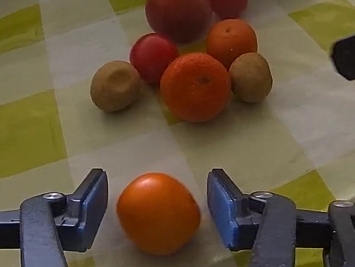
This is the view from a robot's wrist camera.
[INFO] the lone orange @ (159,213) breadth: 3 cm
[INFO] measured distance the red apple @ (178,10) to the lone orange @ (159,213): 13 cm
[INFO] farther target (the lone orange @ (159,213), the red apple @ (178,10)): the red apple
